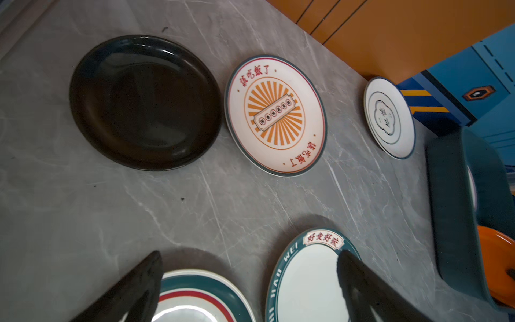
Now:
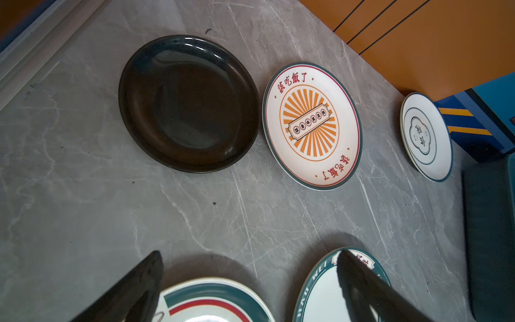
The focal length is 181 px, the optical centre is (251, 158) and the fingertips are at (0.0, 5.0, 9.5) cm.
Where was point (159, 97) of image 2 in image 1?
[114, 99]
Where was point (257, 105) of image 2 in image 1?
[219, 100]
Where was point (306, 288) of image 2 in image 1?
[279, 270]
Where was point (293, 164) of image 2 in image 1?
[260, 154]
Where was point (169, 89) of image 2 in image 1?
[124, 91]
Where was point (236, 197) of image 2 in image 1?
[205, 191]
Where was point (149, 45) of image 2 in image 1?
[99, 47]
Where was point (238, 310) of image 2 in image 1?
[212, 298]
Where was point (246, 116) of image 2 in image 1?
[208, 111]
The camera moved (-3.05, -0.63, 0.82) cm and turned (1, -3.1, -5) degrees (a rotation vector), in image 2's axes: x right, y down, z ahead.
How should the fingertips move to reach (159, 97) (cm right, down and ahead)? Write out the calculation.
In image 1: (114, 99)
Lens distortion: small
Without the rotation = (114, 99) rotated by (-1, 3.1, 5) degrees = (135, 94)
Disparity in x = 135 - 159 = -24 px
Pixels from centre = 135 - 251 = -116 px
Depth = (focal length · move right - pixels from centre · move ahead) / disparity = (181 · (-3.05) - (-116) · 0.82) / (-24) = (-552.05 - (-95.12)) / (-24) = -456.93 / (-24) = 19.0 cm
Right of the camera ≈ -9.7 cm
Down from the camera ≈ -6.0 cm
From the fingertips = (right, down, depth) - fingertips = (-9.7, -6.0, 19.0) - (0.0, 5.0, 9.5) = (-9.7, -11.0, 9.5) cm
Between the fingers? no
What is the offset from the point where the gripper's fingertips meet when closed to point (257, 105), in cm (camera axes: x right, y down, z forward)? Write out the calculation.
In image 1: (219, 100)
Lens distortion: small
Without the rotation = (219, 100) rotated by (-1, 3.1, 5) degrees = (234, 102)
Disparity in x = 234 - 257 = -23 px
Pixels from centre = 234 - 251 = -17 px
Depth = (focal length · move right - pixels from centre · move ahead) / disparity = (181 · (-3.05) - (-17) · 0.82) / (-23) = (-552.05 - (-13.94)) / (-23) = -538.11 / (-23) = 23.4 cm
Right of the camera ≈ 0.8 cm
Down from the camera ≈ -6.4 cm
From the fingertips = (right, down, depth) - fingertips = (0.8, -6.4, 23.4) - (0.0, 5.0, 9.5) = (0.8, -11.4, 13.9) cm
Between the fingers? no
